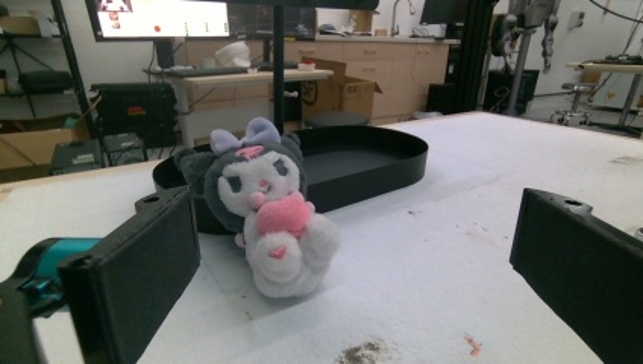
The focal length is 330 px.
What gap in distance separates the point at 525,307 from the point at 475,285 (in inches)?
1.09

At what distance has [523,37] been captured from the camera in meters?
3.212

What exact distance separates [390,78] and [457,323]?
10.703ft

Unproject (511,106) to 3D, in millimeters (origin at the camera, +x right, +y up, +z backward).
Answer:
(1978, 781, -3407)

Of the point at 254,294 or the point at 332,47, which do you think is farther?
the point at 332,47

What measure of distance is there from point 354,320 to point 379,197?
0.157 m

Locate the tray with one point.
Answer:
(364,163)

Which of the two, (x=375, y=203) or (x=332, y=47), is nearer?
(x=375, y=203)

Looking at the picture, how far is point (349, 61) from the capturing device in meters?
2.895

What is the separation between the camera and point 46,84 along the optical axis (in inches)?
86.68

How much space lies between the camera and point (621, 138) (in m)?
0.525

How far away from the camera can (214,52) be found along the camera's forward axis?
196.4 centimetres

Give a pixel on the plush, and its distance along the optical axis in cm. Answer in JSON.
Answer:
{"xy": [264, 211], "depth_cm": 17.5}

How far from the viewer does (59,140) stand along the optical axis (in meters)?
1.982

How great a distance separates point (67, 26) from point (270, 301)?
9.412 ft

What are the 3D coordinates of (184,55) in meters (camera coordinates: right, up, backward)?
(-0.810, 0.745, -1.929)

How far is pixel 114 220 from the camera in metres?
0.272

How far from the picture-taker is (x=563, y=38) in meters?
4.085

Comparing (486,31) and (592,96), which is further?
(592,96)
